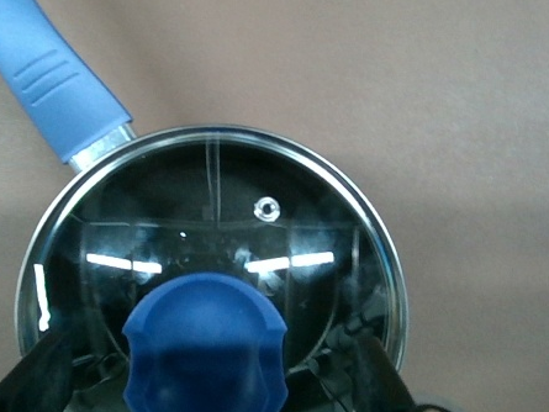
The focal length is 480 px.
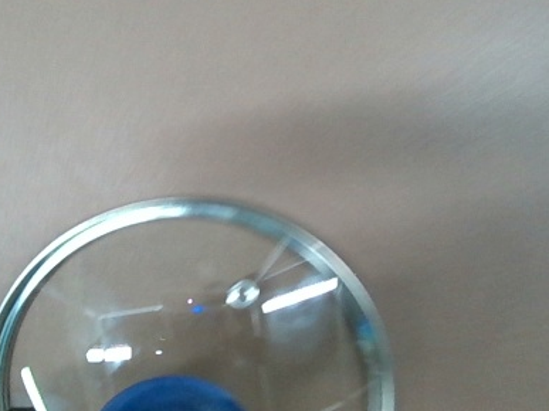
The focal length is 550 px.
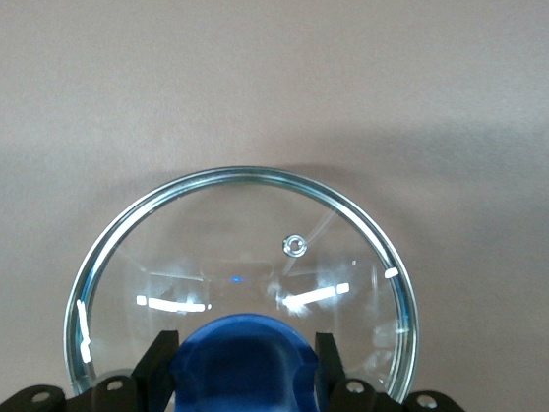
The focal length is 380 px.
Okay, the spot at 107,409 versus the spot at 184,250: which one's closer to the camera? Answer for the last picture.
The spot at 107,409 is the nearer one.
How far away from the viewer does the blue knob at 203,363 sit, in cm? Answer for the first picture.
Estimated at 16.6 centimeters.
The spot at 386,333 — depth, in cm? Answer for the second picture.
Around 23.5 centimeters.
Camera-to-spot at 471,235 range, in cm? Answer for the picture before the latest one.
I'd estimate 23.5 centimeters.
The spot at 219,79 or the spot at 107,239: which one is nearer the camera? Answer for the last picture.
The spot at 107,239, it seems.
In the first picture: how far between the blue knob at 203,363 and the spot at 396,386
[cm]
approx 7.0 centimeters
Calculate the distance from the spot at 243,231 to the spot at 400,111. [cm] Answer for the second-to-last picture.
Somewhere around 8.1 centimeters.
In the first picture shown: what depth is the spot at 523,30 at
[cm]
The spot at 523,30 sits about 30.1 centimeters away.
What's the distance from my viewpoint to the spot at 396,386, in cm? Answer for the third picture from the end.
Somewhere near 12.4 centimeters.
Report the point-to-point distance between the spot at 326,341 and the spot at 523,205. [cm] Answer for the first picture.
They're about 17.4 centimeters apart.
